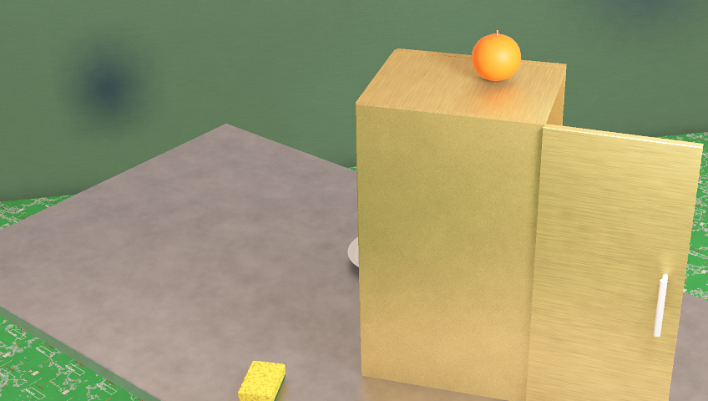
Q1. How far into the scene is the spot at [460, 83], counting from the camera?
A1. 1.93 m

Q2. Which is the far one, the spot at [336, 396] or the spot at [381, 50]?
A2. the spot at [381, 50]

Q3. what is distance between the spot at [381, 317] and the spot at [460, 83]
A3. 0.43 m

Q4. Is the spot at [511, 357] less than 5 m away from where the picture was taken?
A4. yes

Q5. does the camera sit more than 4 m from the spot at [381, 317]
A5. no

